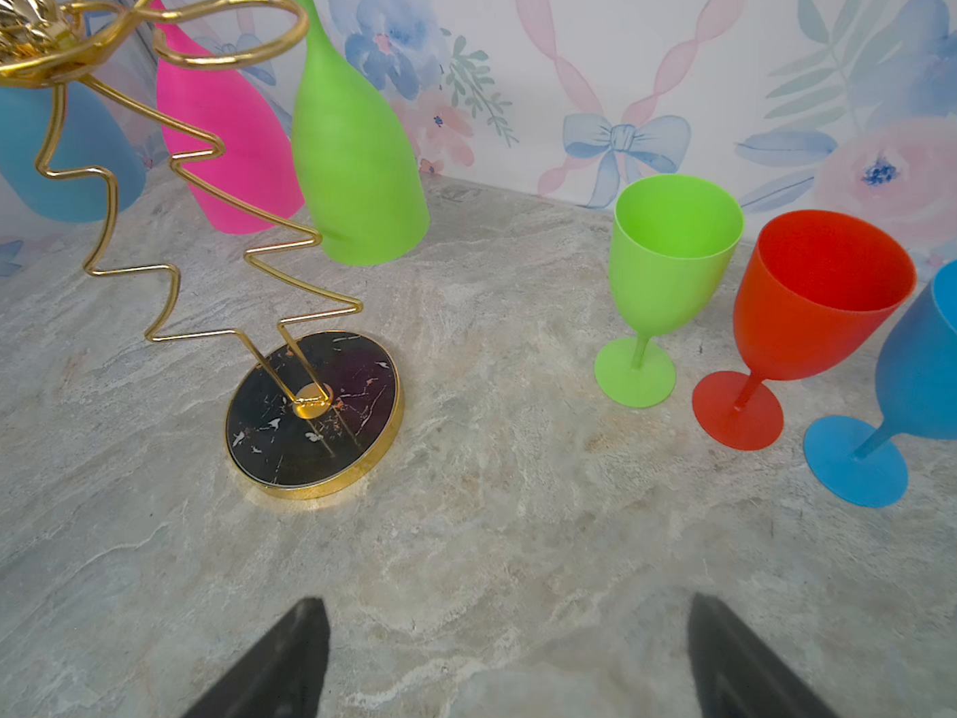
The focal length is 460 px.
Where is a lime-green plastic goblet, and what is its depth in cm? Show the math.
Location: (680, 220)
Edges: (603, 390), (697, 177)
Span in the image = √((697 - 603)² + (390 - 177)²) = 233 px
Actual span ≈ 18.5 cm
Distance from the camera = focal length × actual span / span in the image = 460 × 18.5 / 233 = 36.5 cm
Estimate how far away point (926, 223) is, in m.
0.459
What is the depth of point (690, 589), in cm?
32.6
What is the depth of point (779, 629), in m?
0.309
